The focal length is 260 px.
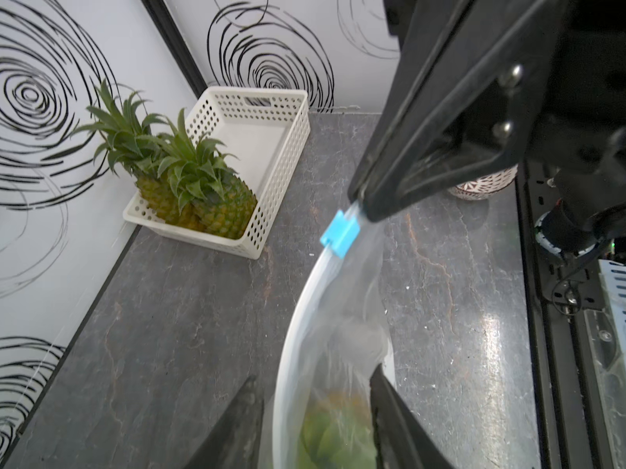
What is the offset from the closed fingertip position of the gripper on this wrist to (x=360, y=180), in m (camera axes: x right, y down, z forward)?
(0.017, -0.071, 0.006)

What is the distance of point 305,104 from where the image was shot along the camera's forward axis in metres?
0.54

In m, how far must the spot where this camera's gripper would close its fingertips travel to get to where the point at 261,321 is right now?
0.35

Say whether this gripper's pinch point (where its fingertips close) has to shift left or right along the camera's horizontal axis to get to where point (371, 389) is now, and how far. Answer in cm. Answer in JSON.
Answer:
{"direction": "right", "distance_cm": 1.9}

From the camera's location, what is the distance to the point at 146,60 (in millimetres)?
573

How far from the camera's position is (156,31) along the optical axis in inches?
22.97

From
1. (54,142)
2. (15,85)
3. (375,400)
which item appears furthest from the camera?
(54,142)

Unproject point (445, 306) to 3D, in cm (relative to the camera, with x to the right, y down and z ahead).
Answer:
(19.2, 9.8, 38.0)

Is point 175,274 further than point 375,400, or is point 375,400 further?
point 175,274

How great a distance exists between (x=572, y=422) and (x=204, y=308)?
515mm

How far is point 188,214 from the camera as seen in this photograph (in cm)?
45.7

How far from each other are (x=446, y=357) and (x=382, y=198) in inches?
13.29

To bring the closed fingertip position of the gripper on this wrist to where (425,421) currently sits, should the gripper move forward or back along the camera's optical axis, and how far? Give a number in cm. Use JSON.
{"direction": "forward", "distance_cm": 22.9}

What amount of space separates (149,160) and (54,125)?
0.704ft

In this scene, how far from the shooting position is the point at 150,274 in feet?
1.65

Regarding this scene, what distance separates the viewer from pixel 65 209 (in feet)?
1.53

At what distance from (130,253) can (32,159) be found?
0.20m

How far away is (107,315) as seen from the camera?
1.571 ft

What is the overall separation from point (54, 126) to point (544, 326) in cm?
79.8

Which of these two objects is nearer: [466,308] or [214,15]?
[466,308]

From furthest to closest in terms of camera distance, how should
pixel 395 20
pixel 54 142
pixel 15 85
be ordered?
pixel 54 142, pixel 15 85, pixel 395 20

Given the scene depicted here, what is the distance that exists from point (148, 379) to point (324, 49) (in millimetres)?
665

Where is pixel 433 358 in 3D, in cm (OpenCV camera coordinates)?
(16.4, 15.8, 35.3)

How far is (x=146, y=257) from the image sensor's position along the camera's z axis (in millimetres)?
522

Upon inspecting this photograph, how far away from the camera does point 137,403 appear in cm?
39.8

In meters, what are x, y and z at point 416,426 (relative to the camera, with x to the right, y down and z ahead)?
(0.027, 0.047, 0.067)

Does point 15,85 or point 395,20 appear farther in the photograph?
point 15,85
